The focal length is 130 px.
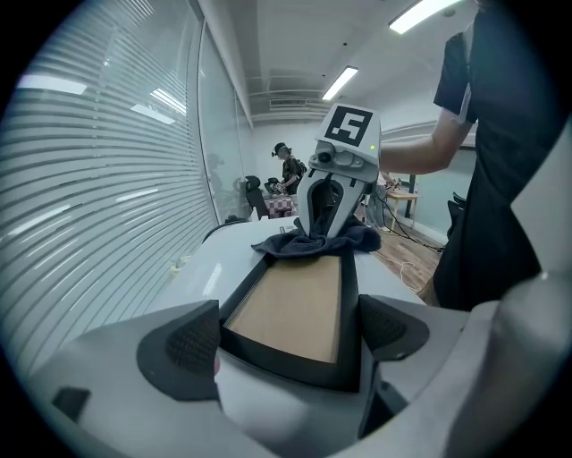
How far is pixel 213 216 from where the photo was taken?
682mm

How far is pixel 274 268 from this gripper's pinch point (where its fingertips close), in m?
0.03

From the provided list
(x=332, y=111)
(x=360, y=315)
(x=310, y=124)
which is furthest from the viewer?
(x=310, y=124)

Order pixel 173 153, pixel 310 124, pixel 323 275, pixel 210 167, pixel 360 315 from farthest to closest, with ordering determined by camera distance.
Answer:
pixel 310 124 → pixel 210 167 → pixel 173 153 → pixel 323 275 → pixel 360 315

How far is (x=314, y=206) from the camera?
209 mm

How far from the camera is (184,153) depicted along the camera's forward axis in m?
0.44

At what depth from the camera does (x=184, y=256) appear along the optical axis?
409 mm

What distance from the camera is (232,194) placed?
1.11 metres

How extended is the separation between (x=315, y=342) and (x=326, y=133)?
0.22 m

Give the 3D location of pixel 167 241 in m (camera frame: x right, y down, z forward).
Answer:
(-0.375, 0.034, 0.338)

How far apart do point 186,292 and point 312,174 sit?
9.54 inches

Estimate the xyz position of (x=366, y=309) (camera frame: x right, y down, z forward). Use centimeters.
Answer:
(4.9, 4.8, 6.9)

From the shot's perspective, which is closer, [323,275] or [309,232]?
[323,275]

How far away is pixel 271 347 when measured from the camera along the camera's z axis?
6.9cm

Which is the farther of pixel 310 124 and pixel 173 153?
pixel 310 124

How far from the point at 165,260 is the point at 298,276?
0.42 metres

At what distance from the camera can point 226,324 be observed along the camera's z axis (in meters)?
0.08

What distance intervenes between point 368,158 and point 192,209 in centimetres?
61.9

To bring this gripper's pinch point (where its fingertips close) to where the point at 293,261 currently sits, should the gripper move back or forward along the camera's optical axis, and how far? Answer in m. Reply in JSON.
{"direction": "forward", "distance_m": 0.023}

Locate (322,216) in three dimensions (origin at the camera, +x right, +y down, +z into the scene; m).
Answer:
(0.050, -0.020, 0.193)

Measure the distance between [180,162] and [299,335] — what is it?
656 mm

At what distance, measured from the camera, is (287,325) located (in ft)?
0.28

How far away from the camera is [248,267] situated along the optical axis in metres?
0.17

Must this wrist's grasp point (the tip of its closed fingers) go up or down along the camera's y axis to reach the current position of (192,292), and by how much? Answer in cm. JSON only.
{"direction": "down", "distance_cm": 2.2}

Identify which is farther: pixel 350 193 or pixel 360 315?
pixel 350 193

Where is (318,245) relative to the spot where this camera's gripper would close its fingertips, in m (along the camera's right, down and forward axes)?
(0.028, -0.036, 0.044)

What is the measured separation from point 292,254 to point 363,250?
118mm
